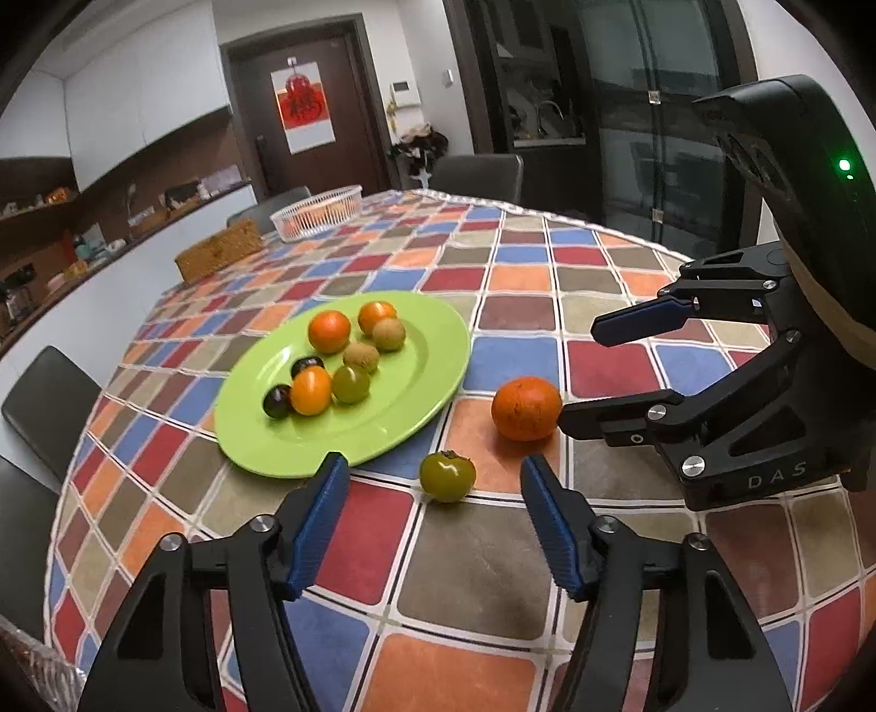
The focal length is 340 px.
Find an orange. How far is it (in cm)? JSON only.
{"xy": [329, 327], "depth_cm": 27.8}
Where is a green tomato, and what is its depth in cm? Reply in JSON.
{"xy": [448, 475], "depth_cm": 16.0}
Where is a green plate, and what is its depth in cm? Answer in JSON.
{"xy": [415, 379], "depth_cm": 24.3}
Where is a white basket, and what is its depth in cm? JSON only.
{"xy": [323, 211], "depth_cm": 74.8}
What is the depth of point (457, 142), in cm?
176.0
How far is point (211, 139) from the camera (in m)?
1.333
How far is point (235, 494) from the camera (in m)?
0.194
